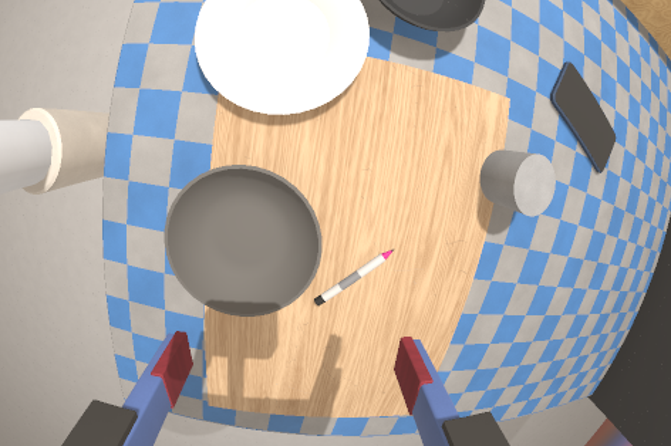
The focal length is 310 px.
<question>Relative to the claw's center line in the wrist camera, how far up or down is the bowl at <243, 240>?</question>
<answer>up by 0.7 inches</answer>
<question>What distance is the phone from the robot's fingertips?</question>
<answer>15.8 inches</answer>
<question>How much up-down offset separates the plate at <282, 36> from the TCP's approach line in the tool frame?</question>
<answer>up by 7.7 inches</answer>
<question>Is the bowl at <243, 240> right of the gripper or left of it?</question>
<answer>left</answer>
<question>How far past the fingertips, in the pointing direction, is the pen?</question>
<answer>5.2 inches</answer>
